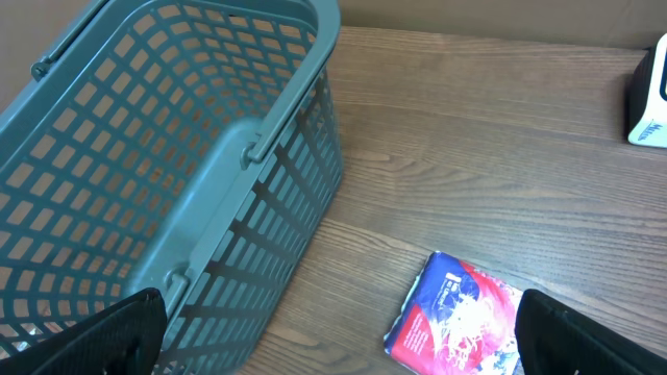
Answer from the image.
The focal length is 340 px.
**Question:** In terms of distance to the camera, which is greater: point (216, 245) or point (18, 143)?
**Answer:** point (18, 143)

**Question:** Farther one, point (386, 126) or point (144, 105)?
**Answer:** point (386, 126)

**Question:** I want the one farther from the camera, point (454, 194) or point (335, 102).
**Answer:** point (335, 102)

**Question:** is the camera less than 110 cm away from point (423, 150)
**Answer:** yes

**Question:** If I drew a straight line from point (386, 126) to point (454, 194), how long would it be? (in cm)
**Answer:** 15.6 cm

